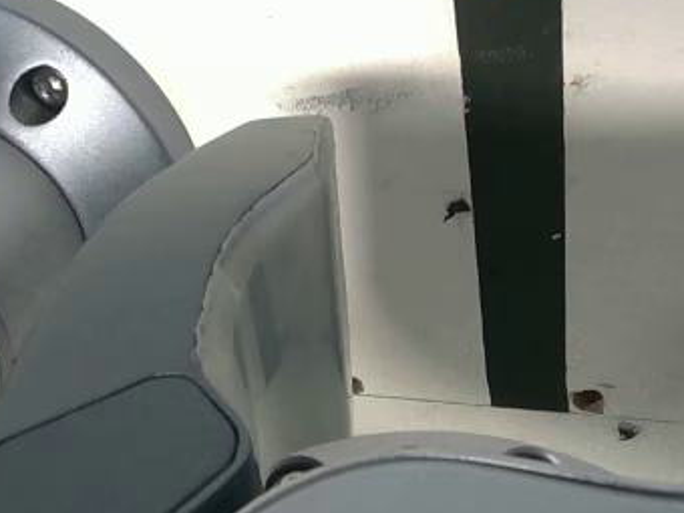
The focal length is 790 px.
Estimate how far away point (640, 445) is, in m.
0.205
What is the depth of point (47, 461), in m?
0.069
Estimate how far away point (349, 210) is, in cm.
18.6
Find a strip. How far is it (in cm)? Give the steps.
Position in the image: (505, 97)
Edges: (464, 95), (563, 93)
Apparent size = √((563 - 464)² + (95 - 93)²) = 99 px
Actual size ≈ 1.9 cm
Distance from the camera = focal length · actual size / apparent size = 790 · 1.9 / 99 = 15.2 cm
